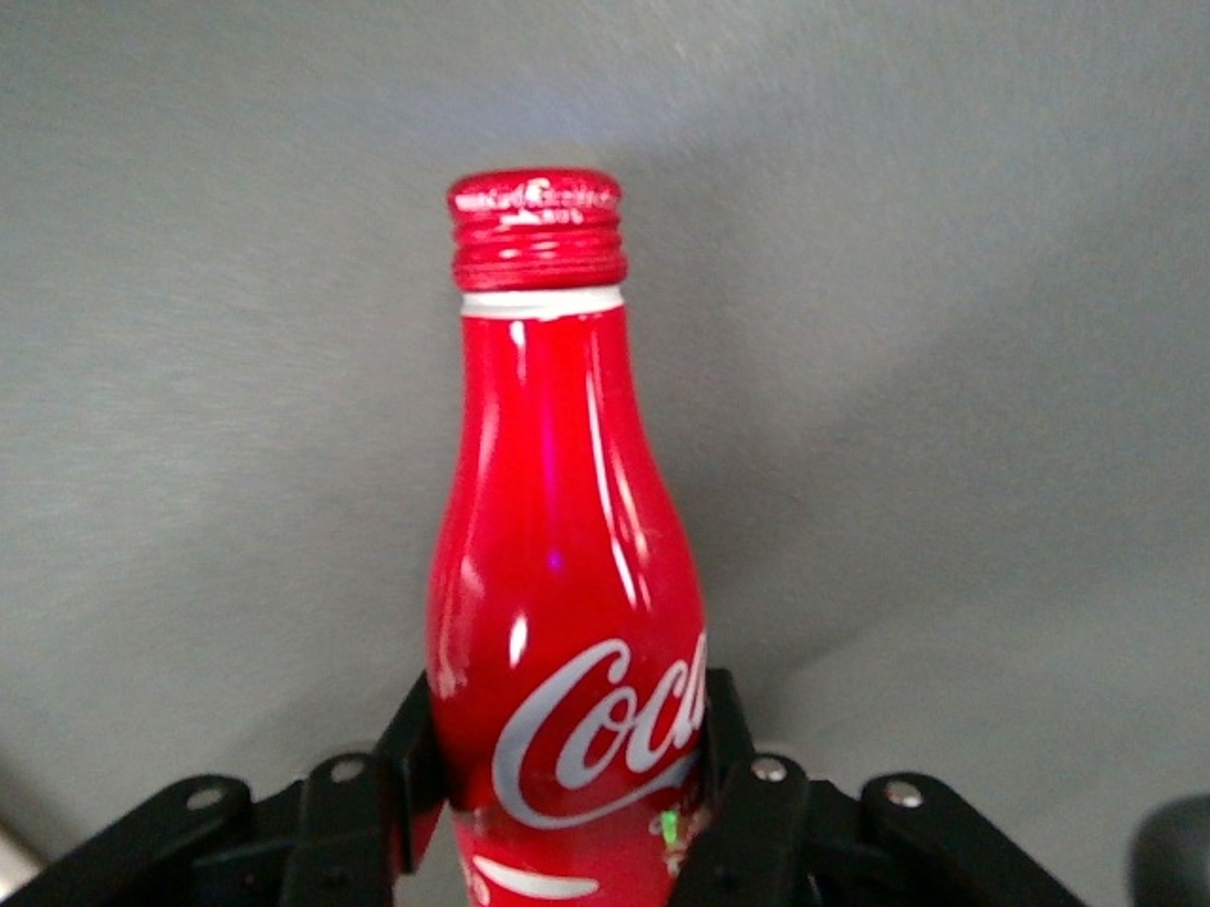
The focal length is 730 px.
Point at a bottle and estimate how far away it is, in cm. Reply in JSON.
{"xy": [564, 599], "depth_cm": 11.0}
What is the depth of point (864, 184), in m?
0.148
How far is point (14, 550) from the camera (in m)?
0.165
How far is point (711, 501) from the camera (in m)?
0.164
